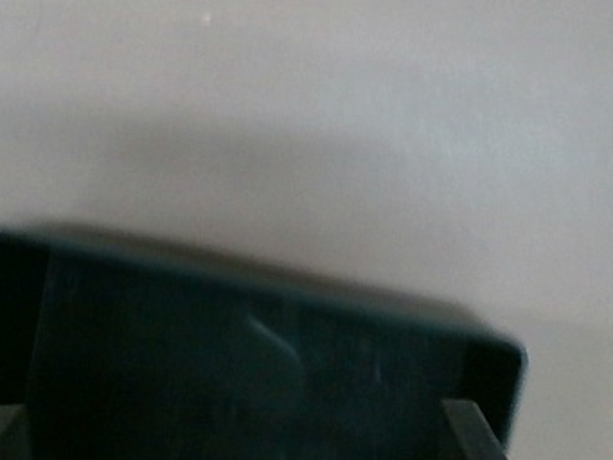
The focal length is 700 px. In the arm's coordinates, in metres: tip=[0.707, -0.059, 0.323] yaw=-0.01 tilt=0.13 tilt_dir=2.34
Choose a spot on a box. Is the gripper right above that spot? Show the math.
Box: pixel (241, 374)
Going straight down, the gripper lands at: (305, 234)
Error right in the image ≈ -0.045 m
Error up in the image ≈ -0.098 m
Image right, in the arm's axes = (cos(yaw), sin(yaw)) = (cos(-0.01), sin(-0.01)) = (1.000, -0.010)
Image up, in the arm's axes = (-sin(yaw), cos(yaw)) = (0.010, 1.000)
Move = error right × image right + error up × image up = -0.045 × (1.000, -0.010) + (-0.098) × (0.010, 1.000) = (-0.046, -0.098) m
Goal = tip + move = (0.707, -0.059) + (-0.046, -0.098) = (0.661, -0.157) m
Distance to move = √((-0.046)² + (-0.098)²) = 0.108 m
Lined up (within 0.02 m)? 0.108 ≥ 0.02, so no
